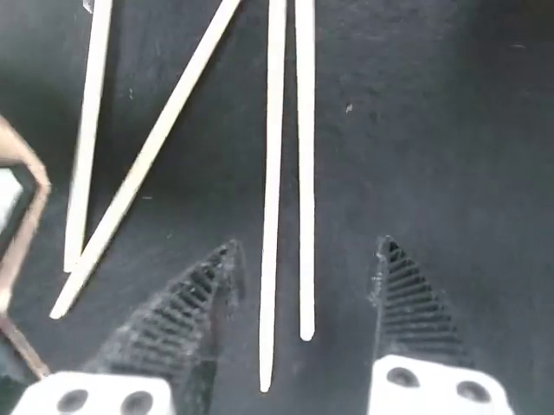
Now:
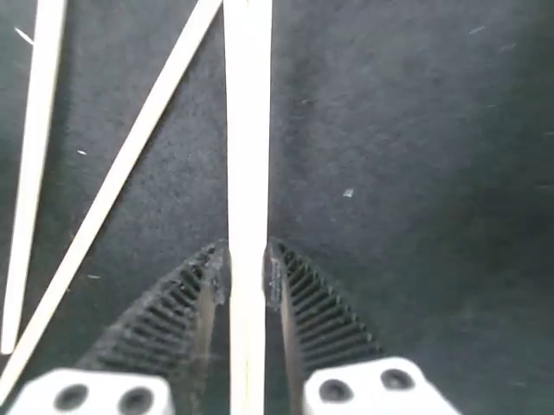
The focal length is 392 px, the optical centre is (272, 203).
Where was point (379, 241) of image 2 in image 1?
[391, 155]
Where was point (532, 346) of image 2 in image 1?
[548, 248]
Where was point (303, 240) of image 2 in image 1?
[322, 158]
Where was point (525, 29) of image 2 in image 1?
out of view
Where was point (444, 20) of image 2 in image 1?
out of view
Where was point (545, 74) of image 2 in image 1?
out of view
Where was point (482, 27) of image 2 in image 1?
out of view
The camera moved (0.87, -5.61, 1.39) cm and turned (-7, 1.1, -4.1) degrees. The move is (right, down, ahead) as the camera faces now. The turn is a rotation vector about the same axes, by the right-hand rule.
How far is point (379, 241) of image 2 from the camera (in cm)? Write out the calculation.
Same point in image 1: (391, 155)
Lens distortion: small
Corrected for the turn = (391, 155) rotated by (7, -1.1, 4.1) degrees = (390, 114)
Shift in y = 114 - 241 = -127 px
Pixels from centre = 114 - 203 = -89 px
Depth = (focal length * move down - pixels from centre * move ahead) / shift = (392 * (-5.61) - (-89) * 1.39) / (-127) = (-2199.12 - (-123.71)) / (-127) = -2075.41 / (-127) = 16.3 cm
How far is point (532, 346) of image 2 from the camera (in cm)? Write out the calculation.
Same point in image 1: (548, 248)
Lens distortion: small
Corrected for the turn = (548, 248) rotated by (7, -1.1, 4.1) degrees = (532, 219)
Shift in y = 219 - 346 = -127 px
Pixels from centre = 219 - 203 = 16 px
Depth = (focal length * move down - pixels from centre * move ahead) / shift = (392 * (-5.61) - 16 * 1.39) / (-127) = (-2199.12 - 22.24) / (-127) = -2221.36 / (-127) = 17.5 cm
